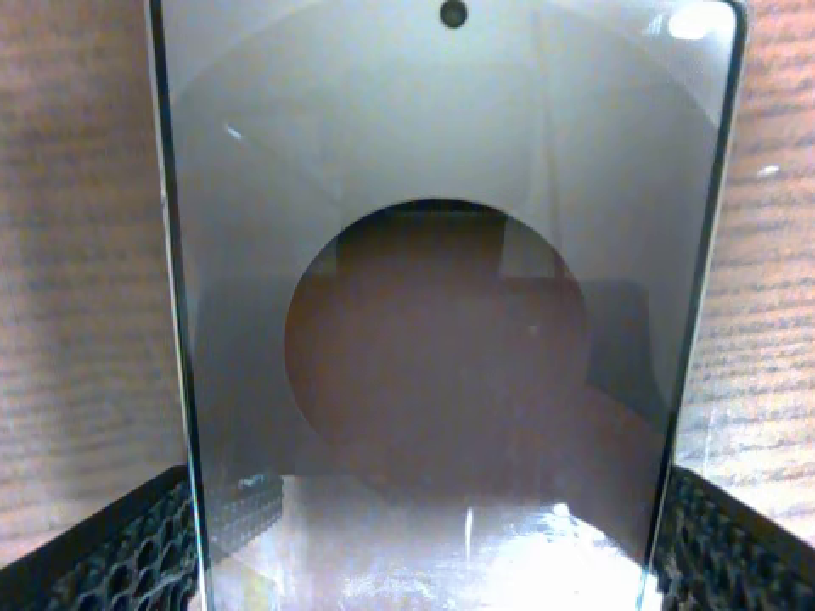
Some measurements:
Prompt: In the end effector's frame, what displacement reaches the phone near [444, 160]?
(1) right by 0.1 inches; down by 2.2 inches; forward by 0.5 inches
(2) right by 0.1 inches; up by 2.2 inches; forward by 0.5 inches
Response: 2

